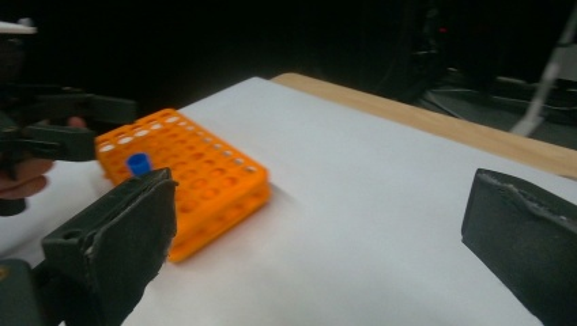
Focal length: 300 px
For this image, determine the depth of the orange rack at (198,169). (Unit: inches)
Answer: 12.5
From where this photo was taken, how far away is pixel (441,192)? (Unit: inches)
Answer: 12.5
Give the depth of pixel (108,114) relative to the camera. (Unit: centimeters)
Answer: 29.2
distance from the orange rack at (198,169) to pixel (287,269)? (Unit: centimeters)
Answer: 14.1
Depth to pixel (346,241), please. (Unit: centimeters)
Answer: 28.1
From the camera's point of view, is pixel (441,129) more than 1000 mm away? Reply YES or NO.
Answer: NO.
